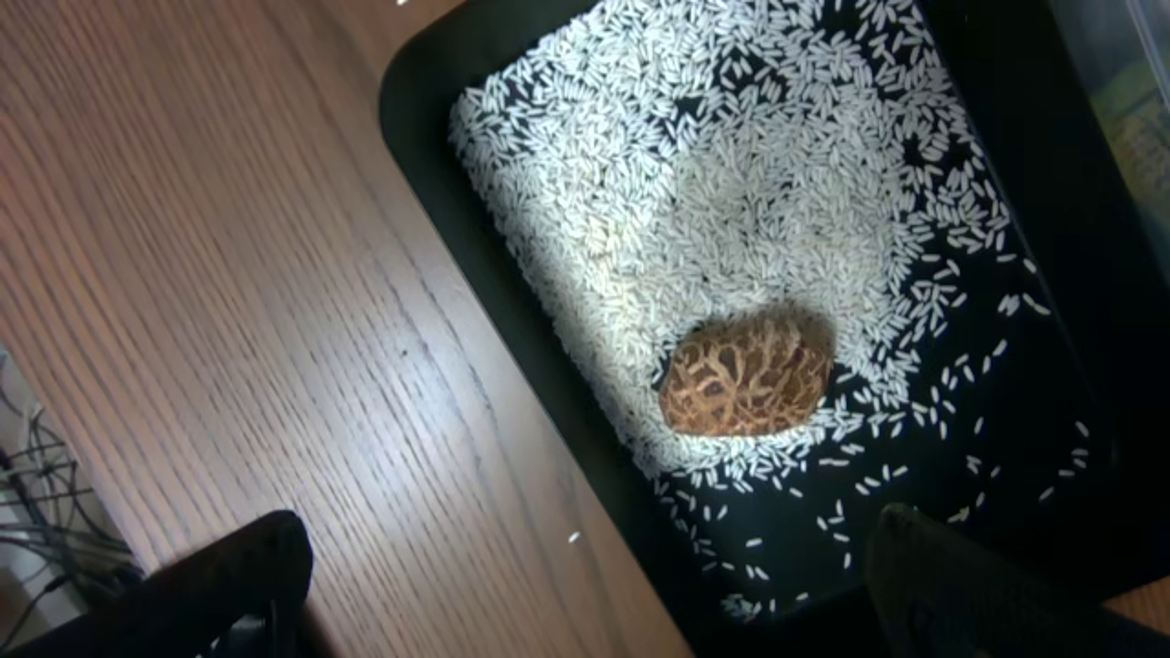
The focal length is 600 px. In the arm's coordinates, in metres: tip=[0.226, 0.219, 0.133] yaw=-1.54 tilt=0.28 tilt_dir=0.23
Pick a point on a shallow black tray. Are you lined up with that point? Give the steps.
Shallow black tray: at (1094, 541)
Spot straight below the gripper: (607, 353)
Offset right in the picture ≈ 0.185 m
Offset up in the picture ≈ -0.067 m
Picture right, in the arm's axes = (cos(yaw), sin(yaw)) = (cos(-1.54), sin(-1.54)) = (0.031, -1.000)
Picture up, in the arm's axes = (-sin(yaw), cos(yaw)) = (1.000, 0.031)
Move = offset right × picture right + offset up × picture up = 0.185 × (0.031, -1.000) + (-0.067) × (1.000, 0.031) = (-0.061, -0.187) m
New position = tip + move = (0.226, 0.219) + (-0.061, -0.187) = (0.165, 0.032) m
Length of the move = √((-0.061)² + (-0.187)²) = 0.197 m
Lined up (within 0.02 m)? 0.197 ≥ 0.02, so no
